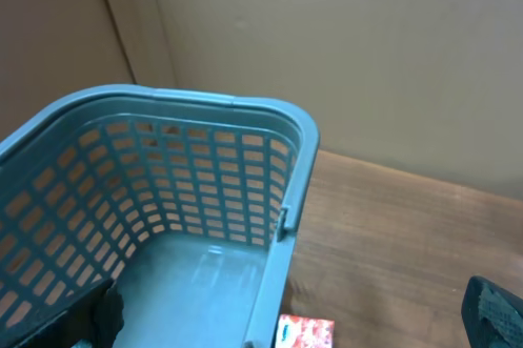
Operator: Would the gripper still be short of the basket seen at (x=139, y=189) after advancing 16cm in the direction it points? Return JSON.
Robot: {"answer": true}
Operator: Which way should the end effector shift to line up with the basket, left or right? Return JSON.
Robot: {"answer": "left"}
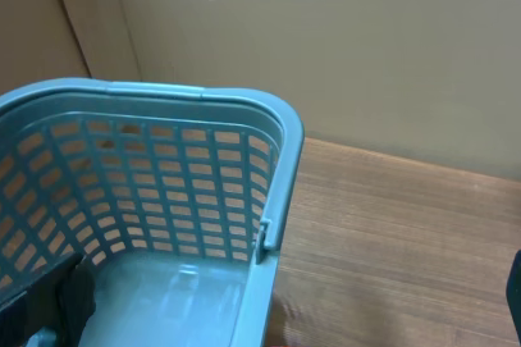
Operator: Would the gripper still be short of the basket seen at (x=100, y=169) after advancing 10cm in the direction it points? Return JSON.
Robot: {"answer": true}
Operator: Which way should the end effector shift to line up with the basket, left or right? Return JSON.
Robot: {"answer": "left"}
